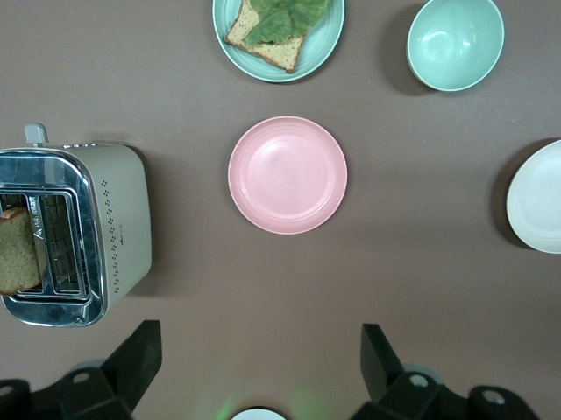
If you stood facing the lens, would the leaf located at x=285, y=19 be on your right compared to the toaster?
no
Which way should the camera pan to bring the toaster to the middle of the frame: right or left?
left
If you pan a magnifier upward starting at the photo's bottom edge, which of the toaster or the leaf does it pass over first?
the toaster
